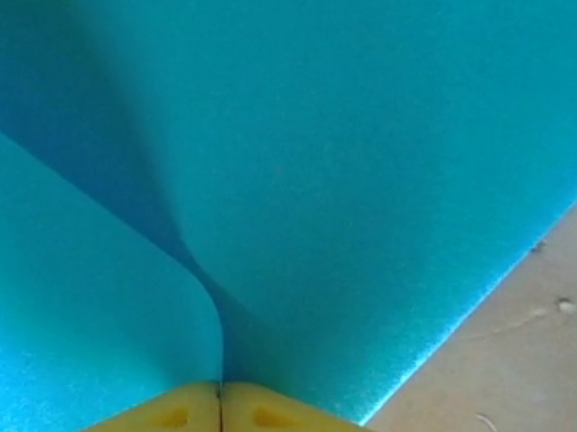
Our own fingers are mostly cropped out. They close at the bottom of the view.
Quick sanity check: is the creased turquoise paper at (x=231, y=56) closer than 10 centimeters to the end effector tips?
yep
